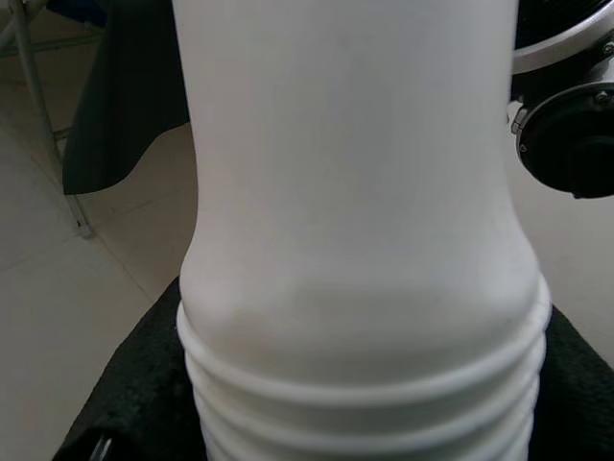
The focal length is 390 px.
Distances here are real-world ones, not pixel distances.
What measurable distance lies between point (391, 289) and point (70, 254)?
897 mm

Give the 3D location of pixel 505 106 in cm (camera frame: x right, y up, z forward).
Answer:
(3.5, 2.1, 7.0)

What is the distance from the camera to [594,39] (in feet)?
0.59

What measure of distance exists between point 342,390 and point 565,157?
0.20 m

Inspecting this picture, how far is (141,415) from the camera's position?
0.06m

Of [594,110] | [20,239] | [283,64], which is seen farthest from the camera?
[20,239]

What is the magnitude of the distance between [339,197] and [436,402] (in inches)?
1.39

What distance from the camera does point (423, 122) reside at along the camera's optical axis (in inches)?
2.38

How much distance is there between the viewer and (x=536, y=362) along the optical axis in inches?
2.57

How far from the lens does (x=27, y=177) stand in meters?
0.81

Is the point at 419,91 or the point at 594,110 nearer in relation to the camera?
the point at 419,91

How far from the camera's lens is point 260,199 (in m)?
0.06

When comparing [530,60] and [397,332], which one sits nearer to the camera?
[397,332]

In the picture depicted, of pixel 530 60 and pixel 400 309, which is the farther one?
pixel 530 60

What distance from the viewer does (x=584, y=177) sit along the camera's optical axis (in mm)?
199

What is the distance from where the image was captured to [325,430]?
61 millimetres

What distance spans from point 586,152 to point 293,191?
0.635 feet

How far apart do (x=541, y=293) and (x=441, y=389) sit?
0.084 feet

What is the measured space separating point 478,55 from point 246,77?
0.120 feet

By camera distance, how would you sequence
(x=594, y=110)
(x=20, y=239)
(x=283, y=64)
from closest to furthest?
1. (x=283, y=64)
2. (x=594, y=110)
3. (x=20, y=239)

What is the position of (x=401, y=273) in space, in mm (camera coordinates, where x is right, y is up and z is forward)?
(14, -8, 62)

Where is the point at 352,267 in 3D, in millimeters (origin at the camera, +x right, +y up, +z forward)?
(7, -7, 62)

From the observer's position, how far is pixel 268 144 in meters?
0.06
